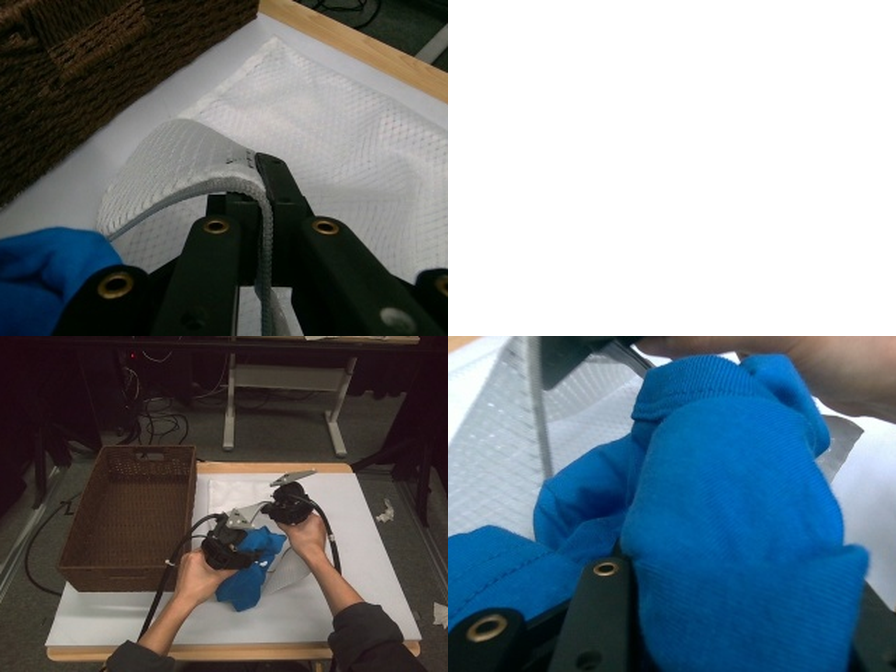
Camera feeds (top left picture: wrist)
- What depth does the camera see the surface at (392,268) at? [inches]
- 8.1 inches
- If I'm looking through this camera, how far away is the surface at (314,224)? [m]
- 0.073 metres
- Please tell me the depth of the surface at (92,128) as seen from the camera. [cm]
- 26.0 centimetres
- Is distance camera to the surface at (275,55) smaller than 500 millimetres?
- yep
